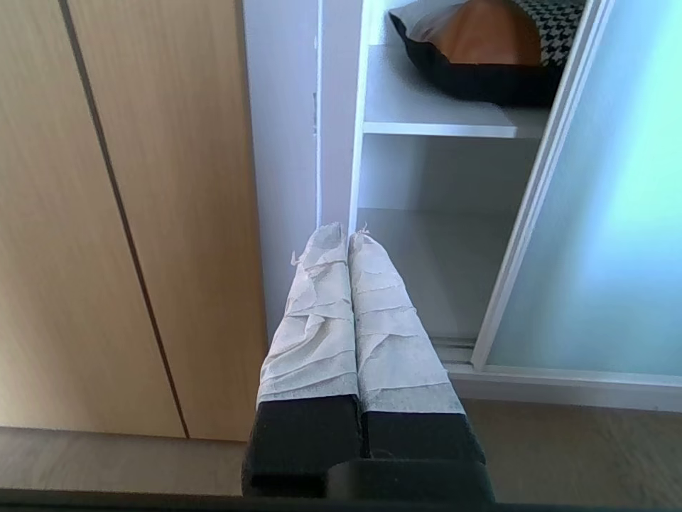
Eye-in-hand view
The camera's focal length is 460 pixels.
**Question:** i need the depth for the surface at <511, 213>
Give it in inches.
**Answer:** ~54.4 in.

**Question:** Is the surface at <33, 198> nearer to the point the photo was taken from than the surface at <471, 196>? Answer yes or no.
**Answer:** Yes.

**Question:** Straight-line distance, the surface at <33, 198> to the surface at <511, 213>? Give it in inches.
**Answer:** ~47.8 in.

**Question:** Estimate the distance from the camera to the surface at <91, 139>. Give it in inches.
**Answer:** ~19.3 in.

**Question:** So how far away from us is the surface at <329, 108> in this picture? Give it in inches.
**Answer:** ~24.5 in.

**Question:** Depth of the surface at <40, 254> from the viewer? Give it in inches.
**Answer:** ~23.3 in.

